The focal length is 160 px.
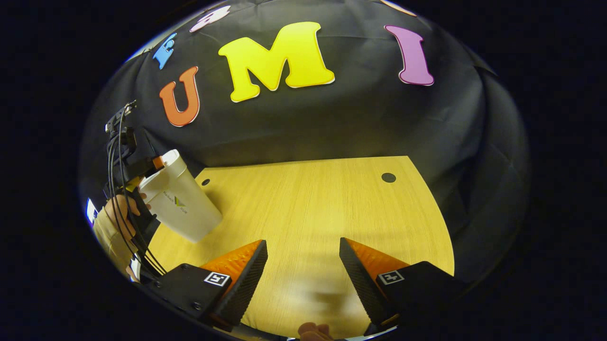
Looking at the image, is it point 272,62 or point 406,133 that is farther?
point 406,133

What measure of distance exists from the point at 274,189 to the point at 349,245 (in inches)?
18.19

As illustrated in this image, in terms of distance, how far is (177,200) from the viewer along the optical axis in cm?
31.8

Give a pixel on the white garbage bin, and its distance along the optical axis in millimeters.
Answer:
(182, 204), 334 millimeters

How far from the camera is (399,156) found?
1.899 feet

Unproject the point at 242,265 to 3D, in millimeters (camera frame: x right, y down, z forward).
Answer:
(-48, 77, 89)

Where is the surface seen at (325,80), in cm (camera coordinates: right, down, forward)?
(6.2, -33.2, 37.4)

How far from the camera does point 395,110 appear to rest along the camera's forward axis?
0.412 metres

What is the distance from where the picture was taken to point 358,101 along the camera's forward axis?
1.359 ft

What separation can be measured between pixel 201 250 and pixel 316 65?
76.2 cm

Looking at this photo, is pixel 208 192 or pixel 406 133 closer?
pixel 406 133

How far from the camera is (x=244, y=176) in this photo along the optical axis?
0.662 metres

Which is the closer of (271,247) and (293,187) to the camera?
(271,247)

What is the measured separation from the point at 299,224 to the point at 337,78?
0.511 meters

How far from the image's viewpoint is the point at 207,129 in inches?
21.37

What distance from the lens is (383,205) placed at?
16.20 inches

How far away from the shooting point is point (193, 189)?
360 mm

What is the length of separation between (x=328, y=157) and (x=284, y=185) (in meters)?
0.232
